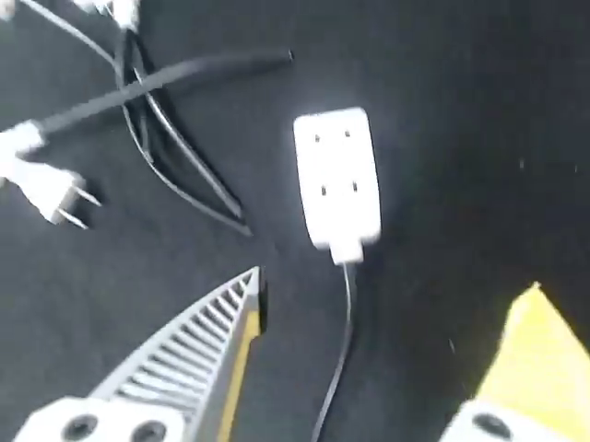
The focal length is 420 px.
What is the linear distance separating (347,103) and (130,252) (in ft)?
0.404

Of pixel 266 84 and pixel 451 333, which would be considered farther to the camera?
pixel 266 84

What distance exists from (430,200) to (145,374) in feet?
0.441

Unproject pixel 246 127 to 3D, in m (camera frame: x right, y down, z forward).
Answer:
(-0.018, -0.042, 0.199)

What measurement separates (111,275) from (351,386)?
121 millimetres

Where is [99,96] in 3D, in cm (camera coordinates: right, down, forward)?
(-9.6, -6.2, 21.7)

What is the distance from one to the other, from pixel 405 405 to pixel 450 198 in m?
0.086

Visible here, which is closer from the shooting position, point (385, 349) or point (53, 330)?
point (385, 349)

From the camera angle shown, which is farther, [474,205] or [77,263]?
[77,263]

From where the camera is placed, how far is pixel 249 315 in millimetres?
110

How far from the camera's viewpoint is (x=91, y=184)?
210mm

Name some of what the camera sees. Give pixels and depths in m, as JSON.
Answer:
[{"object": "outlet socket", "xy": [336, 176], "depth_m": 0.159}, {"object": "loose plug", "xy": [53, 191], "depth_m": 0.202}]

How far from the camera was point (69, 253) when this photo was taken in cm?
20.6

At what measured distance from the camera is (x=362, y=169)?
0.517 feet

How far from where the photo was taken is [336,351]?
0.175m

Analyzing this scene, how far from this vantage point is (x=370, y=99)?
0.622ft

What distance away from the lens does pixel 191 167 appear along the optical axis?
20.1cm

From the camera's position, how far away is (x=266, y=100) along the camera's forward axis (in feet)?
0.654
